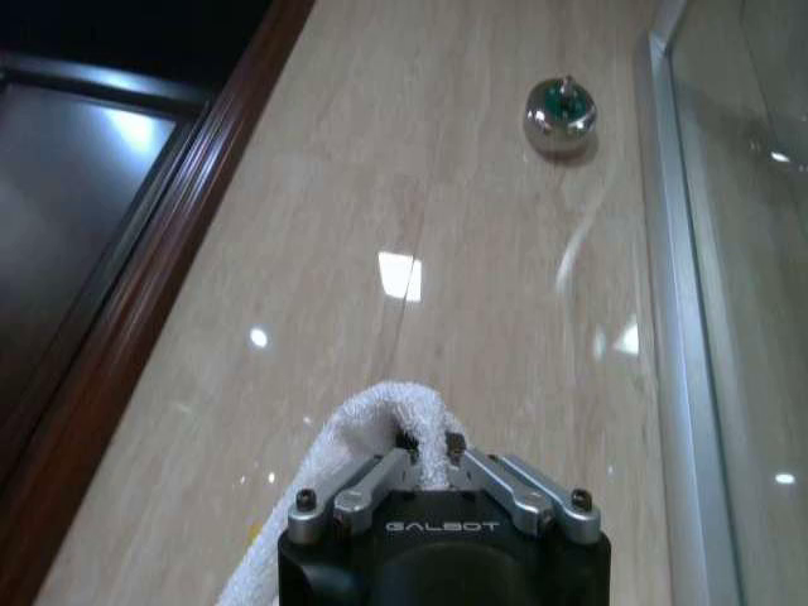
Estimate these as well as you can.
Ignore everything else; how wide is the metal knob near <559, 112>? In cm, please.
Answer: I'd estimate 8.8 cm.
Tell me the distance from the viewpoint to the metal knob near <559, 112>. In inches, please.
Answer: Approximately 20.1 in.
